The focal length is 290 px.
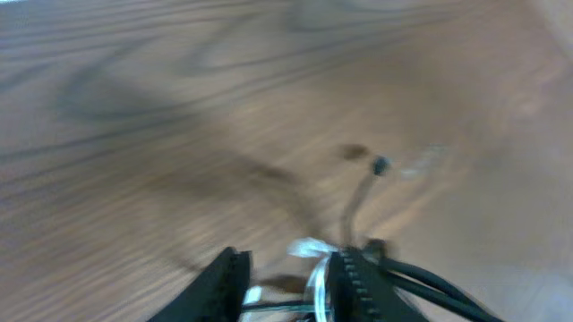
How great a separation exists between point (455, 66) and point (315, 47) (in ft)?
0.751

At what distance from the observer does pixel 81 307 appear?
0.628 ft

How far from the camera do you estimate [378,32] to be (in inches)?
15.15

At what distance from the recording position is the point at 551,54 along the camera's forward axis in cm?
53.9

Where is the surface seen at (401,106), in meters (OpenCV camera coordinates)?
(0.138, -0.067, 0.356)

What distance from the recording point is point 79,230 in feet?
0.671

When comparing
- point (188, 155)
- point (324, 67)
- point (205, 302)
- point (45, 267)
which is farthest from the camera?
point (324, 67)

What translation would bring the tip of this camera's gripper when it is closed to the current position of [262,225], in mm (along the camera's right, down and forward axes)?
(-21, 22, 156)

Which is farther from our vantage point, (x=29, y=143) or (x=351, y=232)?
(x=351, y=232)

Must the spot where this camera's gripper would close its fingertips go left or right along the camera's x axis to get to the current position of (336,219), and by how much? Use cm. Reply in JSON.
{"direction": "right", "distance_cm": 4.6}

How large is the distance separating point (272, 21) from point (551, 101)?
1.620 feet

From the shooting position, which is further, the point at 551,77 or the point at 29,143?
the point at 551,77

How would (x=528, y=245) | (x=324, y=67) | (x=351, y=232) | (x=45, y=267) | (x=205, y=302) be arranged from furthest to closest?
(x=528, y=245) → (x=324, y=67) → (x=351, y=232) → (x=45, y=267) → (x=205, y=302)

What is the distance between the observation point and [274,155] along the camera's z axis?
0.276m

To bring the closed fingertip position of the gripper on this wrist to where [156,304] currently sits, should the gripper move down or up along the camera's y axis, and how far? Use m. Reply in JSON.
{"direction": "down", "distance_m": 0.069}

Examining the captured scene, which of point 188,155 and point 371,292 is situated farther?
point 188,155

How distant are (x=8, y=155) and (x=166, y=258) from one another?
0.434ft

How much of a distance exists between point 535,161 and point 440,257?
24.9cm

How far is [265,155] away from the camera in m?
0.273

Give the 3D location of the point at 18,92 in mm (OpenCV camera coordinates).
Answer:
(-204, -52, 218)

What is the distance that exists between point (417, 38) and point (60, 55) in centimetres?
42.0

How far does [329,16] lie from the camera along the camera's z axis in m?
0.362

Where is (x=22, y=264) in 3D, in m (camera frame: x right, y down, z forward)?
(-0.174, 0.067, 0.188)

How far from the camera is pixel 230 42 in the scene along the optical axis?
0.298 m

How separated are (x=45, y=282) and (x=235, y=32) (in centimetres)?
26.5

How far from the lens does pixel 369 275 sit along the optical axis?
7.3cm

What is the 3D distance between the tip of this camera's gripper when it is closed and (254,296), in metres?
0.157
